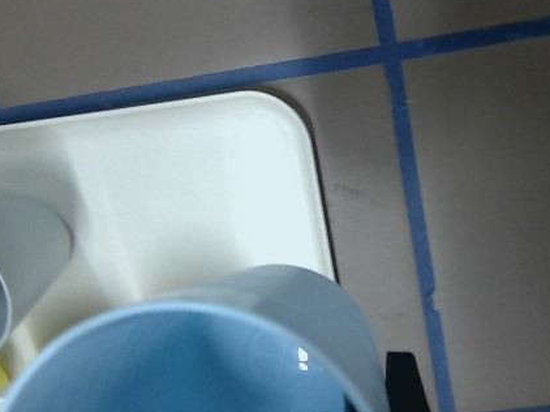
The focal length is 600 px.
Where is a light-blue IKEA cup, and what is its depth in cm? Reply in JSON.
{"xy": [254, 352], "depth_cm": 19.8}
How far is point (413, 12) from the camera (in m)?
0.335
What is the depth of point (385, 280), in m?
0.374
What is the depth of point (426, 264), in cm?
36.9
